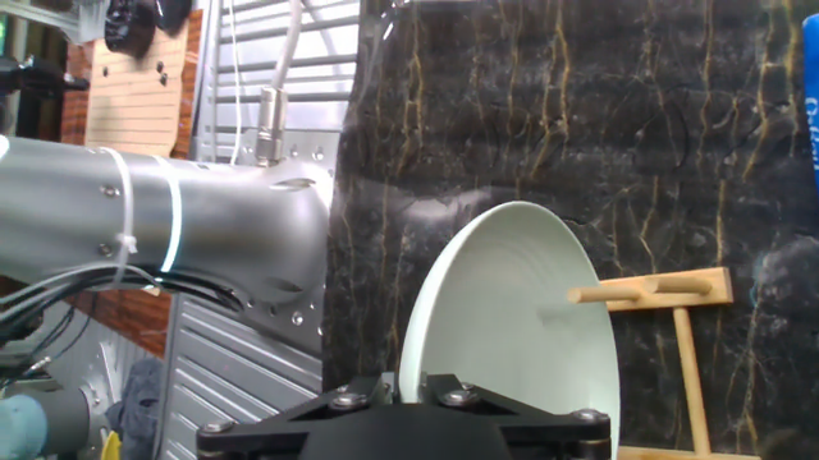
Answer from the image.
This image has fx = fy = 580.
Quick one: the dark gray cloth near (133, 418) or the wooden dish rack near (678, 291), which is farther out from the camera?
The dark gray cloth is farther.
